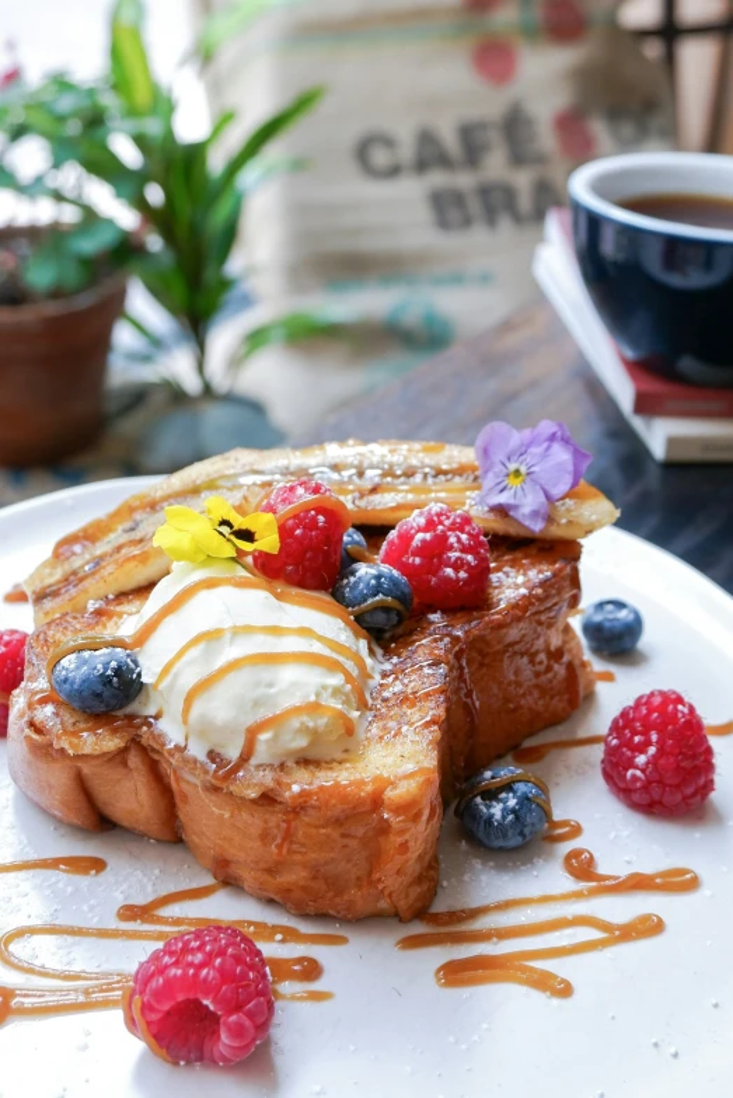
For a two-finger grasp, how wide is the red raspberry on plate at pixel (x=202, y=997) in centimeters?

2.4 centimeters

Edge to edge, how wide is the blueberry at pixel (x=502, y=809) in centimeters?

1.5 centimeters

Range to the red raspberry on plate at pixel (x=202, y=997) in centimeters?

25.9 centimeters

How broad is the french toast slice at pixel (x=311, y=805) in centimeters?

10.2 centimeters

